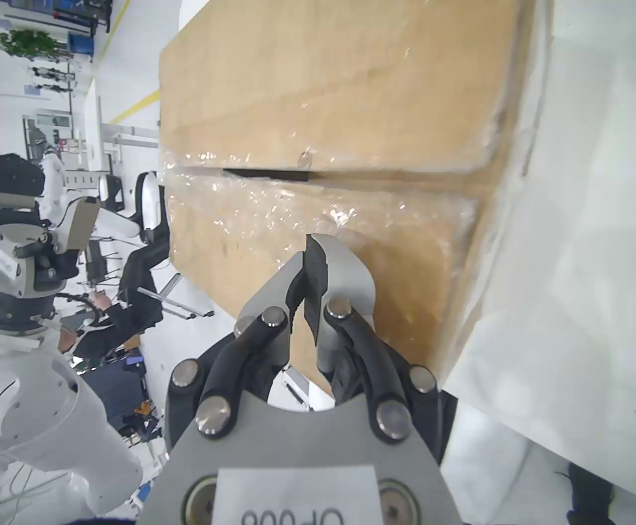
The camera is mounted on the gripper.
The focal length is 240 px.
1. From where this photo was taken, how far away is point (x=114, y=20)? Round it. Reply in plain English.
Seen from the camera, point (x=114, y=20) lies at a depth of 3.15 m.
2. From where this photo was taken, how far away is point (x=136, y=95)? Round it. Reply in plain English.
Seen from the camera, point (x=136, y=95) lies at a depth of 2.69 m.
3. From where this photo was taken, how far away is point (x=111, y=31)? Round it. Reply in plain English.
Seen from the camera, point (x=111, y=31) lies at a depth of 3.29 m.
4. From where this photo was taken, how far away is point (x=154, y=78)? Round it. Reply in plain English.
Seen from the camera, point (x=154, y=78) lies at a depth of 2.25 m.
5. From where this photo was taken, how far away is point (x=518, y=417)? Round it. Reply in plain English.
Seen from the camera, point (x=518, y=417) lies at a depth of 0.20 m.
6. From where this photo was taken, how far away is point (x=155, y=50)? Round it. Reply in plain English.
Seen from the camera, point (x=155, y=50) lies at a depth of 2.18 m.
